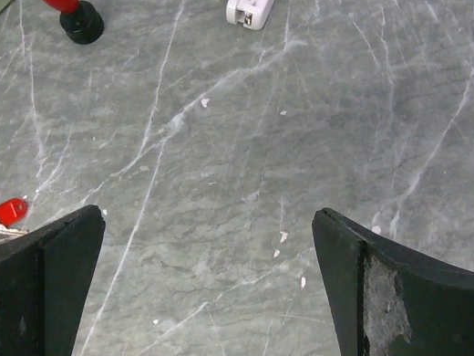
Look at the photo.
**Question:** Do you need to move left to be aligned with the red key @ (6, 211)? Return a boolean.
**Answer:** true

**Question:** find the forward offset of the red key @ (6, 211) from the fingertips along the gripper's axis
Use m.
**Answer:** 0.105 meters

